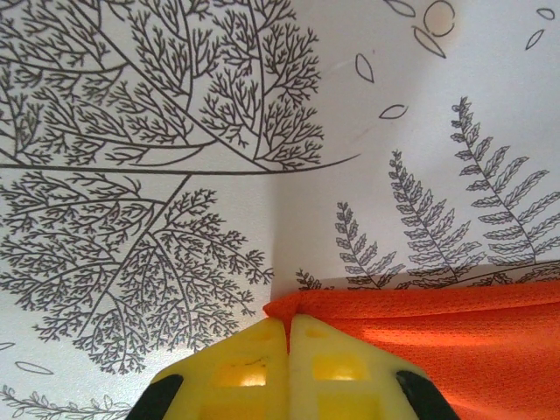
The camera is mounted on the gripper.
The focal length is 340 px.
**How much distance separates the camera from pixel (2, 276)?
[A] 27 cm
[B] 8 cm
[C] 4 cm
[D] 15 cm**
B

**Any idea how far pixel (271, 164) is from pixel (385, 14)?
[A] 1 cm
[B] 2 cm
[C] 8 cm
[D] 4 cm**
D

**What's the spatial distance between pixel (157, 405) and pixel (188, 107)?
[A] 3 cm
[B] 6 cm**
B

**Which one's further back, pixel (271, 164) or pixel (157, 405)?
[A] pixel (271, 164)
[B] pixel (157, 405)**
A

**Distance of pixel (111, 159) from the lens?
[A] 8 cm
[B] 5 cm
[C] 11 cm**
A

